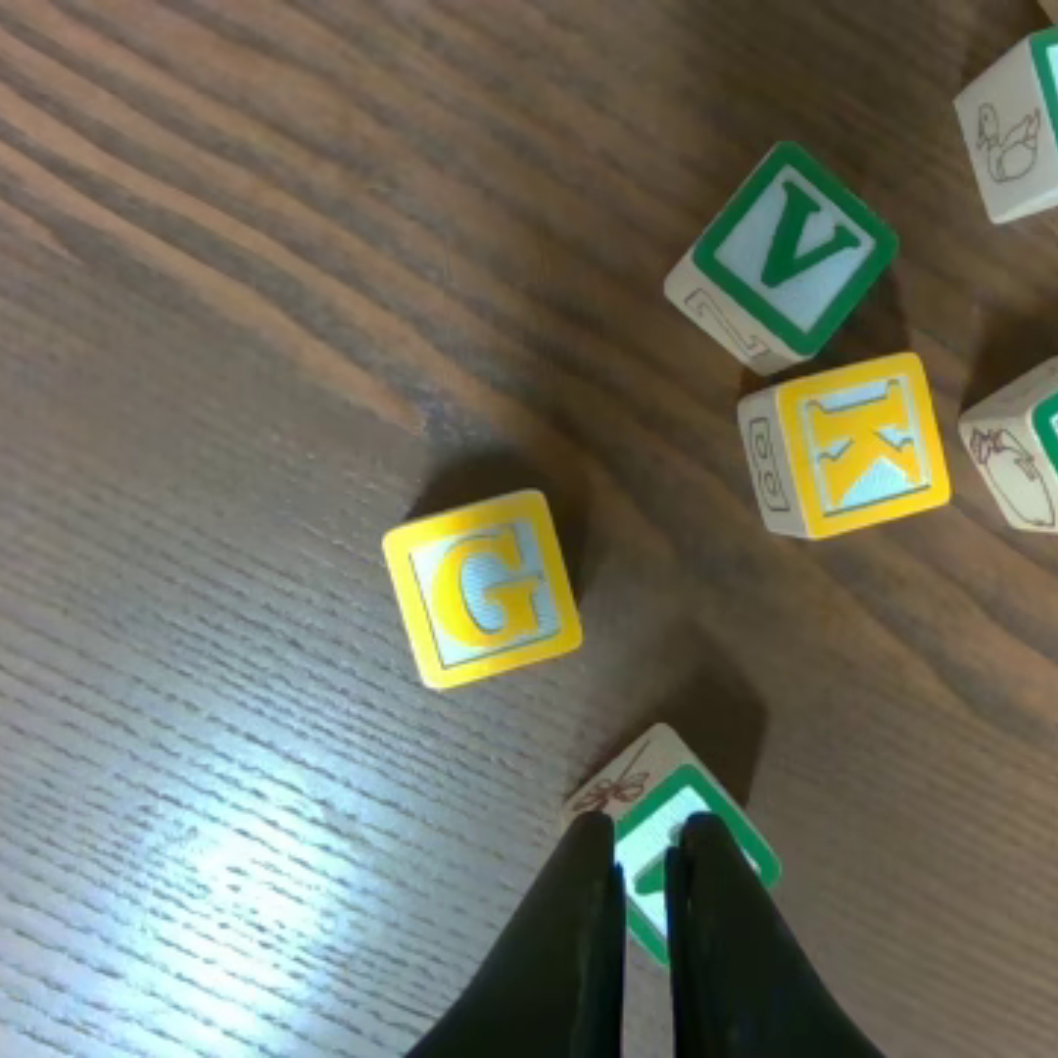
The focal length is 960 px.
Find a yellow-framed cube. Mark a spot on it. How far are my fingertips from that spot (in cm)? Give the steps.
Where the fingertips would meet: pixel (629, 868), depth: about 9.5 cm
Yellow-framed cube: pixel (477, 568), depth: about 17.1 cm
Forward = object depth - fingertip depth = 17.1 - 9.5 = 7.6 cm
Right of the fingertips: about -2.8 cm
Down from the fingertips: about -2.7 cm
Total distance = sqrt(forward^2 + right^2 + down^2) = sqrt(7.6^2 + (-2.8)^2 + (-2.7)^2) = 8.5 cm
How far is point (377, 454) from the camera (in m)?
0.197
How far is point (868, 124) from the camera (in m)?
0.209
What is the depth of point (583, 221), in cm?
20.1
